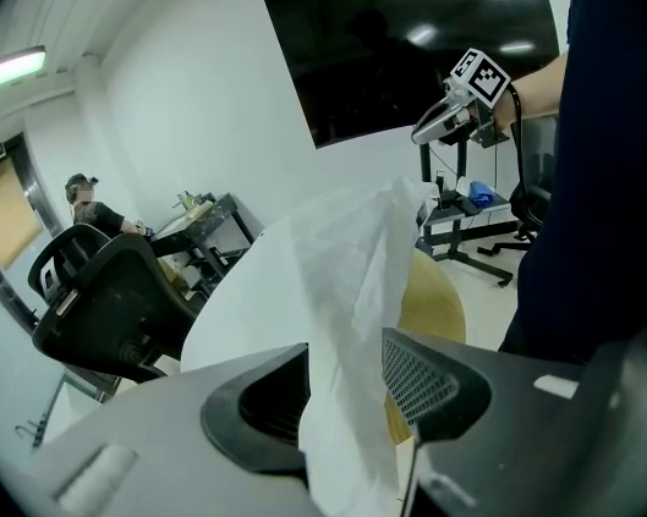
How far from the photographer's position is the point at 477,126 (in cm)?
20.0

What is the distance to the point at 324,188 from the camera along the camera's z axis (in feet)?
3.96

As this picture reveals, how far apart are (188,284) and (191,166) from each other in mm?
1030

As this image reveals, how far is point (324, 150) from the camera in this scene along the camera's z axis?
103.8cm

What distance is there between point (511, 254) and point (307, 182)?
163.1 cm

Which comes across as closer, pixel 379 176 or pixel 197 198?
pixel 379 176

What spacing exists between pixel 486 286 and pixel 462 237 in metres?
0.50

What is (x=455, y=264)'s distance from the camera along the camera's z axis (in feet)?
3.72

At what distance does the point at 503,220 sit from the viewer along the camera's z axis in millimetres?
1111

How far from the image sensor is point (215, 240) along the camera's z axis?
1679mm

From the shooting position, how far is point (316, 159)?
1080 millimetres

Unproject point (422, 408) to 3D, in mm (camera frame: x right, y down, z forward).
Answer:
(47, 77, 72)

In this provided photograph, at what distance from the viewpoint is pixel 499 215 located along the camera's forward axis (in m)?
1.09

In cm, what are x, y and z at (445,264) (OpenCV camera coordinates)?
(87.6, 5.5, 116.6)

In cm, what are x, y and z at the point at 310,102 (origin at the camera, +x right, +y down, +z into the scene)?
(-6.1, -55.8, 53.6)

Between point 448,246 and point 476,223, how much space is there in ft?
1.04

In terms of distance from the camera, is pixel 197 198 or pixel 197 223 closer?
pixel 197 223

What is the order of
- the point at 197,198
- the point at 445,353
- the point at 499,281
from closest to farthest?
the point at 445,353 < the point at 499,281 < the point at 197,198

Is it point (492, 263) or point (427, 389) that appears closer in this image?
point (427, 389)

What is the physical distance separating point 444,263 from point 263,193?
143.0 cm

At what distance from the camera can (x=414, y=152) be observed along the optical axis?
0.94m

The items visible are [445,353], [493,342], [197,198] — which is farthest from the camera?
[197,198]

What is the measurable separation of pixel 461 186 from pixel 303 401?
1021 millimetres
